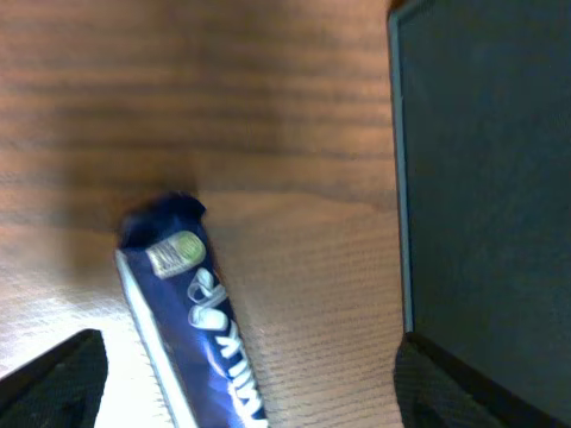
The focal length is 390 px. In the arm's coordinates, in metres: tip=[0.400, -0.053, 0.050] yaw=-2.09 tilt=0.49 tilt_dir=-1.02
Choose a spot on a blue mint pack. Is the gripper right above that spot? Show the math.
Blue mint pack: pixel (177, 299)
Going straight down, the gripper lands at: (219, 312)
Error right in the picture ≈ -0.013 m
Error up in the picture ≈ 0.005 m
Picture right, in the arm's axes = (cos(yaw), sin(yaw)) = (cos(-2.09), sin(-2.09)) = (-0.496, -0.868)
Picture up, in the arm's axes = (-sin(yaw), cos(yaw)) = (0.868, -0.496)
Move = error right · picture right + error up · picture up = -0.013 · (-0.496, -0.868) + 0.005 · (0.868, -0.496) = (0.011, 0.009) m
Target = tip + move = (0.400, -0.053) + (0.011, 0.009) = (0.411, -0.044) m
Length of the move = √(0.011² + 0.009²) = 0.014 m
Lined up (within 0.02 m)? 0.014 < 0.02, so yes
